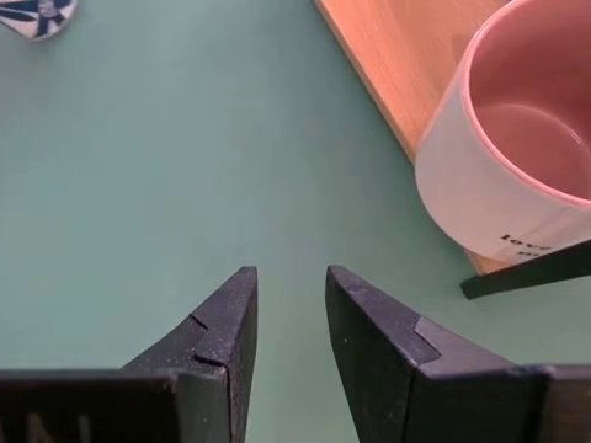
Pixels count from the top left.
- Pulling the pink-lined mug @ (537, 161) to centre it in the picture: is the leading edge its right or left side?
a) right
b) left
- b)
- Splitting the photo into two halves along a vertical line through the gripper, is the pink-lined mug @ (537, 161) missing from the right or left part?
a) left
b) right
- a)
